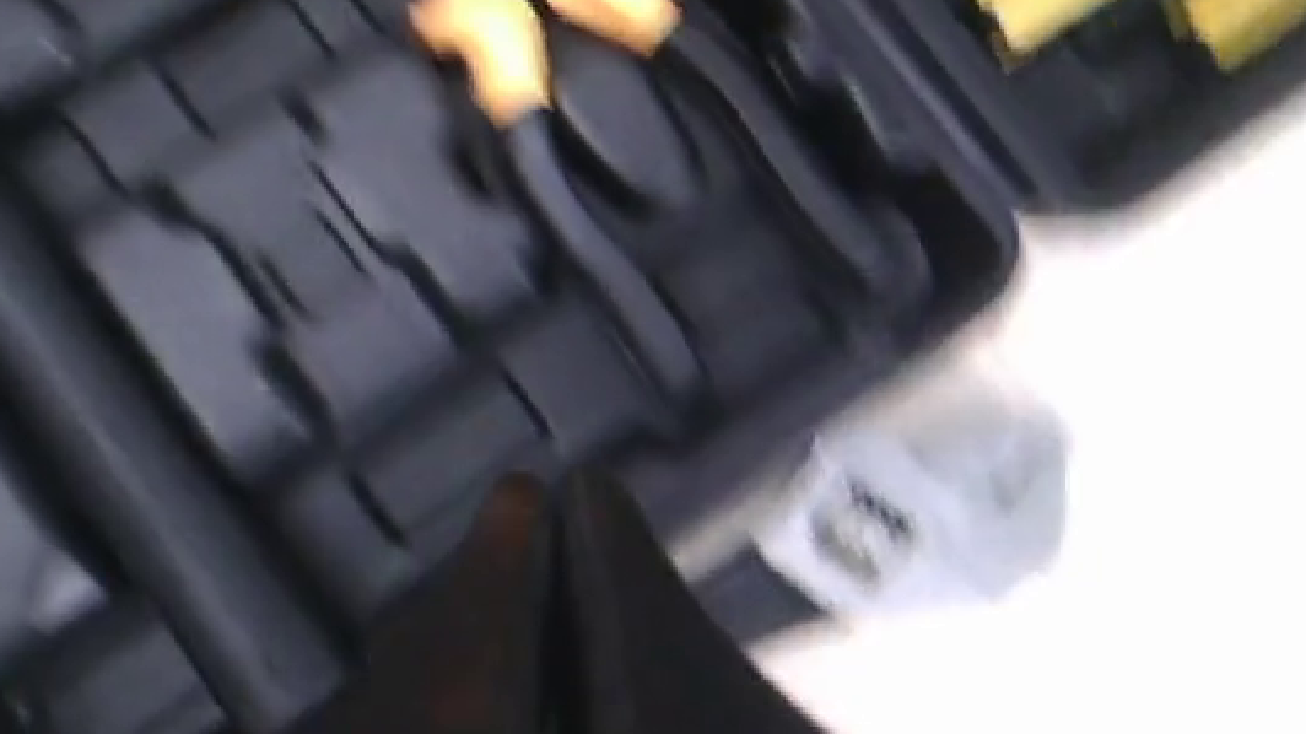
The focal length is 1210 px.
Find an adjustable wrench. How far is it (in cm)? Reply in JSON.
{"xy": [919, 504], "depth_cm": 23.1}
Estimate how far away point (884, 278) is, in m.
0.224
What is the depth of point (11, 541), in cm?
20.7
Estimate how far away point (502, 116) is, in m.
0.225
